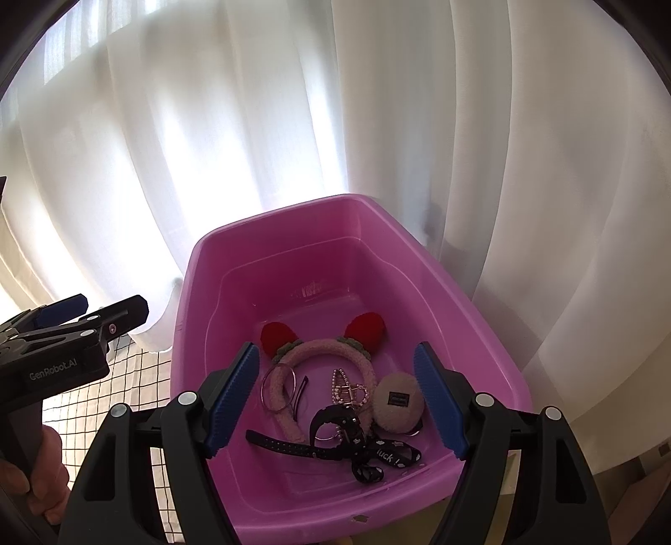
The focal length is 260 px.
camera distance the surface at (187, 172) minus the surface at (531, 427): 25.8 cm
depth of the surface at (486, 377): 17.5 cm
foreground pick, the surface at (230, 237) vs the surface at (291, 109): the surface at (291, 109)
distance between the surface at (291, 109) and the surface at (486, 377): 37.4 cm
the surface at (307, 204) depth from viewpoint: 35.1 cm
